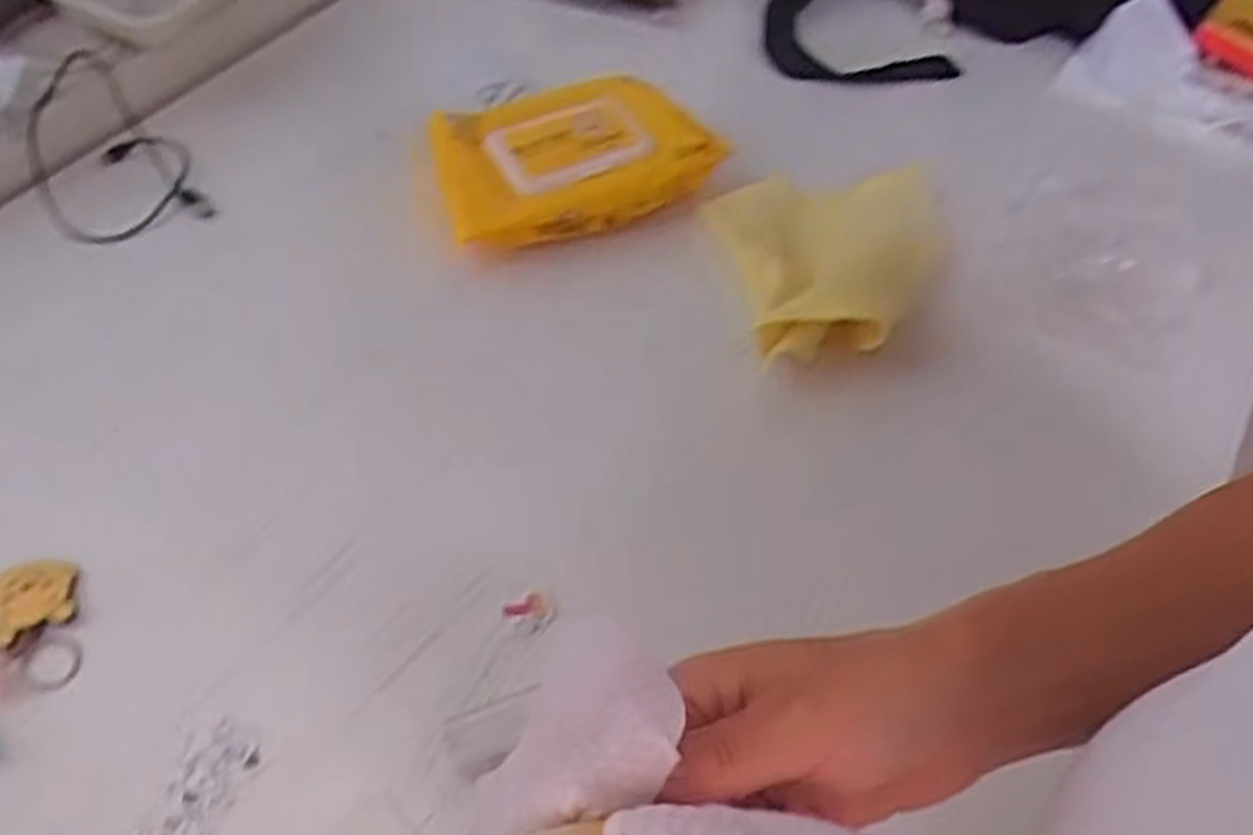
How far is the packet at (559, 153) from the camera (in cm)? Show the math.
Edges: (443, 207), (728, 145)
Real size ≈ 18.5 cm
Apparent size = √((728 − 443)² + (207 − 145)²) = 292 px
Focal length ≈ 1040 px
Distance = focal length × real size / apparent size = 1040 × 18.5 / 292 = 65.9 cm
